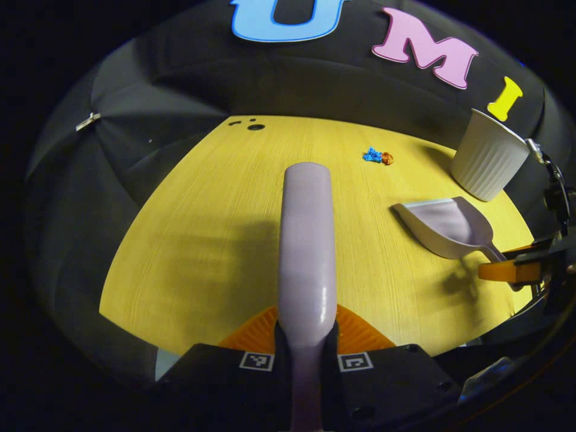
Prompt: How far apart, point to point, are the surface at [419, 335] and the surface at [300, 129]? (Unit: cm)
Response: 61.1 centimeters

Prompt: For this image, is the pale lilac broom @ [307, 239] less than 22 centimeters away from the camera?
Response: Yes

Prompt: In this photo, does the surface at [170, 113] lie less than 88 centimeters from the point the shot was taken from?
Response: Yes

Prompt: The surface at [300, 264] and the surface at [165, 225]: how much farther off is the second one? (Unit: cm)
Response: 16.3 centimeters

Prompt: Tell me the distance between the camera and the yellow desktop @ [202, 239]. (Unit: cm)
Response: 25.7 centimeters

